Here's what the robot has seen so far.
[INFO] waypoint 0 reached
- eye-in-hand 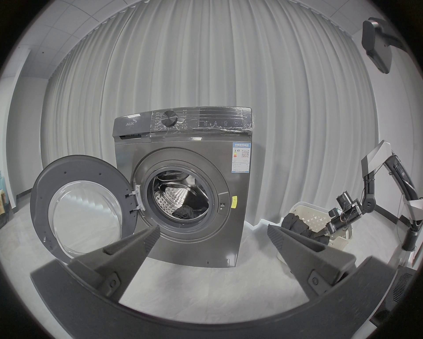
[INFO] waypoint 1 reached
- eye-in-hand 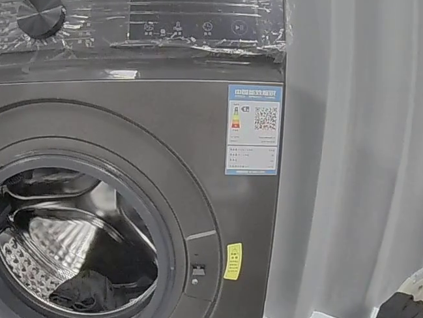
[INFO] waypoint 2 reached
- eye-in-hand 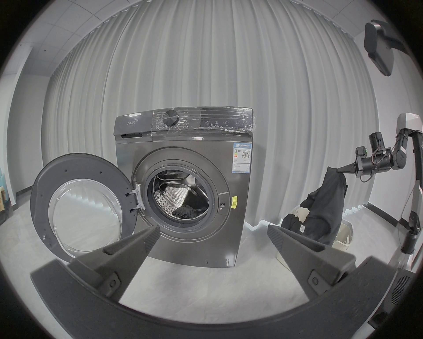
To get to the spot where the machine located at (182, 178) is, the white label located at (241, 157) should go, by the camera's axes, 300 mm left, 104 mm down and 356 mm forward.
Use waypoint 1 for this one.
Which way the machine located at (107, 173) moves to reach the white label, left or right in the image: right.
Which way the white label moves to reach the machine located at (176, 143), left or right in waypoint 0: left.
